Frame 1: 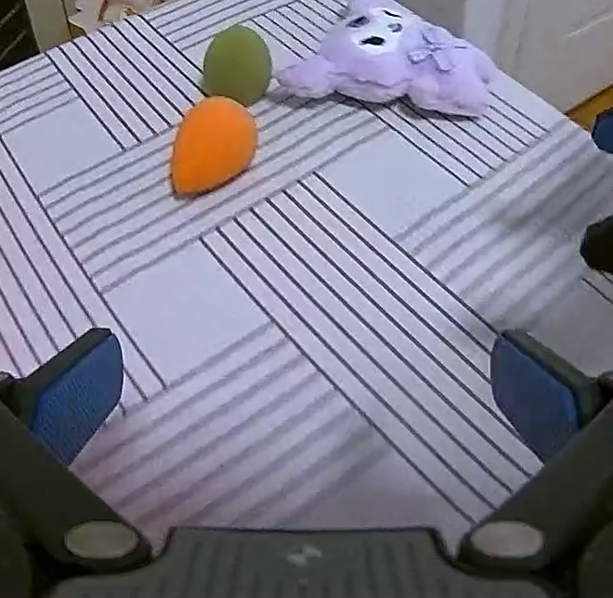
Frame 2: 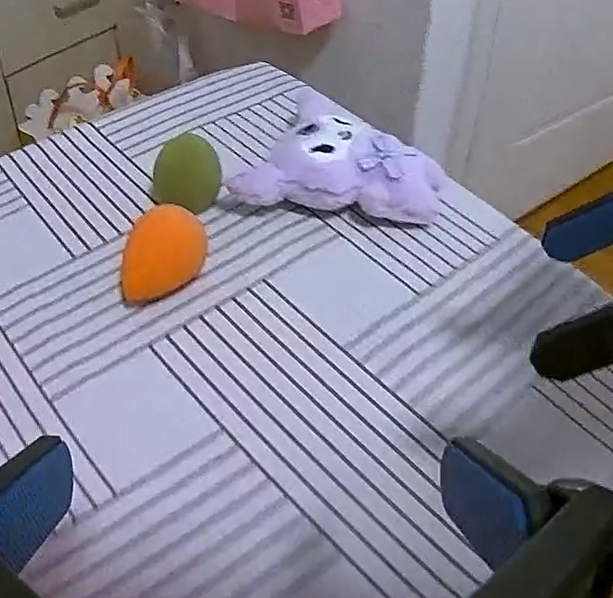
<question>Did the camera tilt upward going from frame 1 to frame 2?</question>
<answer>yes</answer>
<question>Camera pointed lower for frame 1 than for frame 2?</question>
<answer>yes</answer>
